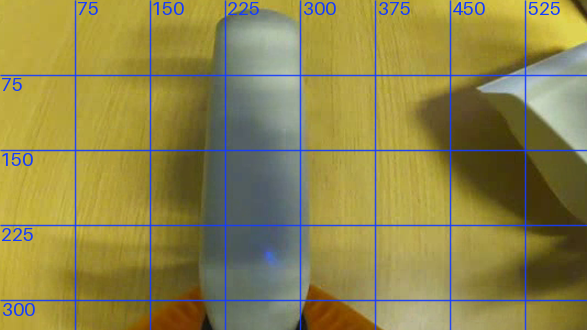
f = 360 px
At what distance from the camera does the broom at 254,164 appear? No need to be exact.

Around 11 cm.

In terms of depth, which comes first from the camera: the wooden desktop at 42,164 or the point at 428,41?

The wooden desktop at 42,164.

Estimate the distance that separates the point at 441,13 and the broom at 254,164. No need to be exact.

Around 25 cm.

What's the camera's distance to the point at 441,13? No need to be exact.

Around 26 cm.

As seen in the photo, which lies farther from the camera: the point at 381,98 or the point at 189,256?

The point at 381,98.

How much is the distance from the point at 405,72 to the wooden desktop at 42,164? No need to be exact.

Around 26 cm.

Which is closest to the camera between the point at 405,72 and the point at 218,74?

The point at 218,74.

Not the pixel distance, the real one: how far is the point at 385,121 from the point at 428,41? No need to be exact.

Around 9 cm.

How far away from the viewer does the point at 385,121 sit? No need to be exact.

Around 22 cm.

